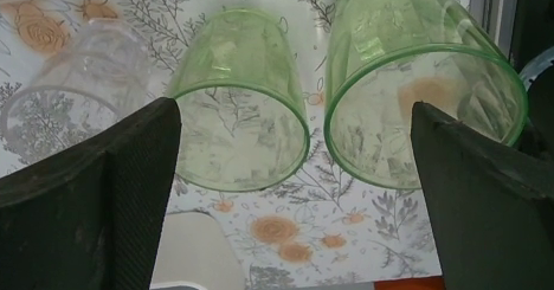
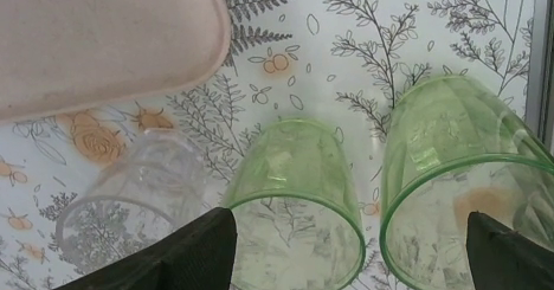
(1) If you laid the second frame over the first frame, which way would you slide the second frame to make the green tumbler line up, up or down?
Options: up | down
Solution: up
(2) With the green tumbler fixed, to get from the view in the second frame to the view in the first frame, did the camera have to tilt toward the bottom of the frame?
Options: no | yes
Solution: yes
